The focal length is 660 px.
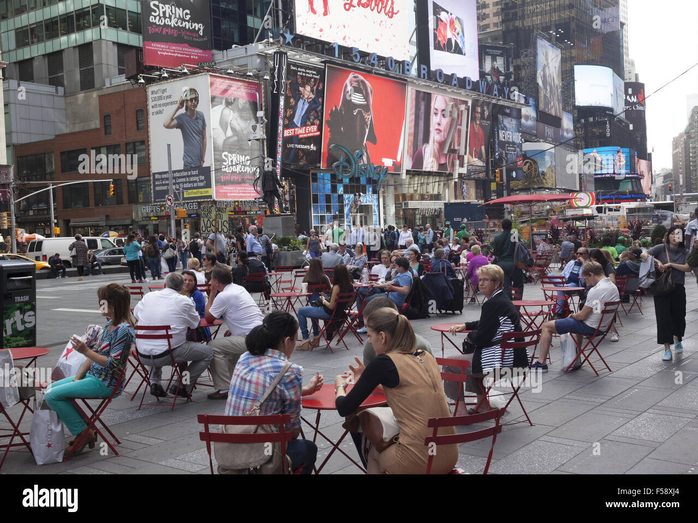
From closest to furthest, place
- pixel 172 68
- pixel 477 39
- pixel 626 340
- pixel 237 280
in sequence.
1. pixel 626 340
2. pixel 237 280
3. pixel 172 68
4. pixel 477 39

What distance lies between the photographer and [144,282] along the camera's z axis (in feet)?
78.4

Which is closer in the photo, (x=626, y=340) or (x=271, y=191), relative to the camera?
(x=626, y=340)

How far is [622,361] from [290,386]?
6052mm

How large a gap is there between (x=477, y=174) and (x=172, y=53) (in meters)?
35.7

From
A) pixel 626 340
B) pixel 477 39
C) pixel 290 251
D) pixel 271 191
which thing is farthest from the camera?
pixel 477 39

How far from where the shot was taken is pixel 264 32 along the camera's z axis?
6040 centimetres

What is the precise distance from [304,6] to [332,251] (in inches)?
1344

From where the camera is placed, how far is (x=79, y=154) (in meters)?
55.3

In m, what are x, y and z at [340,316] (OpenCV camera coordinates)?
(-0.13, 0.87, 10.45)

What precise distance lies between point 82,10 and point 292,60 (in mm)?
21386

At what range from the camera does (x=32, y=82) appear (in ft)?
195

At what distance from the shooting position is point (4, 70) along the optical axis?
6228 cm

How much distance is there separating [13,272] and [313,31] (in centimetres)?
4147

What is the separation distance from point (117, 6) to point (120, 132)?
1185cm

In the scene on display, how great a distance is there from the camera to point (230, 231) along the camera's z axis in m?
45.3

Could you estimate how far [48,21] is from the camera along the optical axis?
5801 centimetres

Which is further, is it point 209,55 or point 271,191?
point 209,55

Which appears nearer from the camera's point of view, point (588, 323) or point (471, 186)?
point (588, 323)

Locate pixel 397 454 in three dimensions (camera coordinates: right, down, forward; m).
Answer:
(0.28, 1.11, 3.77)

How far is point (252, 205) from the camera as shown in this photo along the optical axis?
45988 millimetres

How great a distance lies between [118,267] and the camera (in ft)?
111

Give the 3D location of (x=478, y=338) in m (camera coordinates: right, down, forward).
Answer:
(1.19, 0.71, 6.07)
